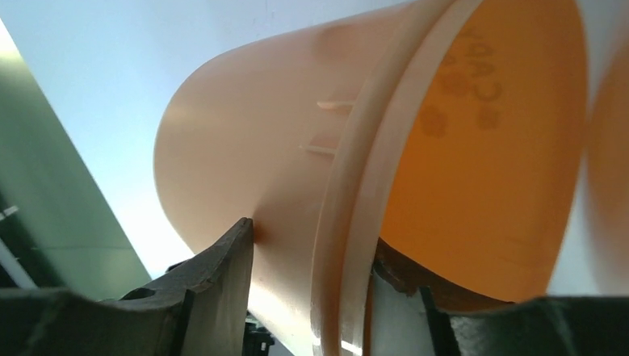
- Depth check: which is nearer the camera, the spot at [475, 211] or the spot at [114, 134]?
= spot at [475, 211]
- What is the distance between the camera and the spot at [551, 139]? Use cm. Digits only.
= 23.3
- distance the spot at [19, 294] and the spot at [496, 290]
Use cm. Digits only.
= 25.1
